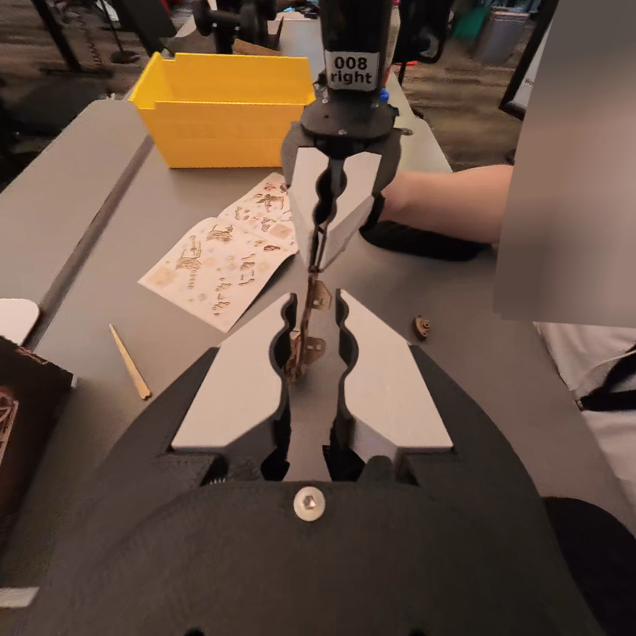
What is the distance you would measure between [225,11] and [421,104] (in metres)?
2.314

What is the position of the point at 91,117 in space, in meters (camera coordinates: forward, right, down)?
(0.551, -0.468, -0.414)

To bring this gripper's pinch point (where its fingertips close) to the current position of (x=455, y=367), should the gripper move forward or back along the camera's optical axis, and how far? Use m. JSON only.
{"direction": "forward", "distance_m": 0.149}

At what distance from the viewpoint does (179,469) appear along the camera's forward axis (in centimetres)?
5.9

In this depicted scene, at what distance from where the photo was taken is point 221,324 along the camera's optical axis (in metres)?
0.311

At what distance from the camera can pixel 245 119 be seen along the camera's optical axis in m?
0.415

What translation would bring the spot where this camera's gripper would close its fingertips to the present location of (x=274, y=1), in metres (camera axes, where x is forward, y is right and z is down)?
(0.742, -0.146, -1.046)

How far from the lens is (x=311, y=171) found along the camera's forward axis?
194 mm

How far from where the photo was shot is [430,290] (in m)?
0.361

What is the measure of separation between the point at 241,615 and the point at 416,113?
258.0 centimetres

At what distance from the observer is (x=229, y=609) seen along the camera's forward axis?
39mm

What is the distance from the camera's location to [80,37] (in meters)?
2.765

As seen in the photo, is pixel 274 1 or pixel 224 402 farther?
pixel 274 1

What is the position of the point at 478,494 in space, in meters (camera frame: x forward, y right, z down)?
(0.055, 0.033, 0.036)

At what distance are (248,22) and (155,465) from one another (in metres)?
1.141

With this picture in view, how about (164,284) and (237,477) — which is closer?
(237,477)

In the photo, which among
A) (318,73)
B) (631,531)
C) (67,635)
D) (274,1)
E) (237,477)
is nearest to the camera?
(67,635)

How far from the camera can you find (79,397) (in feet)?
0.849

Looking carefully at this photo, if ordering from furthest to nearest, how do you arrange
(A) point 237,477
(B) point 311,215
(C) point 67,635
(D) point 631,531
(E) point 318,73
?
(E) point 318,73
(D) point 631,531
(B) point 311,215
(A) point 237,477
(C) point 67,635

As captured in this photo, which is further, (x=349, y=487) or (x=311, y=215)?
(x=311, y=215)

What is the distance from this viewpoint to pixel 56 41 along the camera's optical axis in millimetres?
2083

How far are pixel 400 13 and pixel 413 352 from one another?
2.193 m

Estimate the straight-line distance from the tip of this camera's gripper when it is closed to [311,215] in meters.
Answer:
0.060

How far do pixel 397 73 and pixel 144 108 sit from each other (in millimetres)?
3127

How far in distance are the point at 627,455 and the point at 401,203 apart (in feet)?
1.042

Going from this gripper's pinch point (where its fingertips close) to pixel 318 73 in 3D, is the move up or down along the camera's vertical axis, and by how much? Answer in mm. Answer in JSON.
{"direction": "up", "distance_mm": 731}

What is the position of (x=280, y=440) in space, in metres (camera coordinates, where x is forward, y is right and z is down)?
(0.076, -0.011, 0.035)
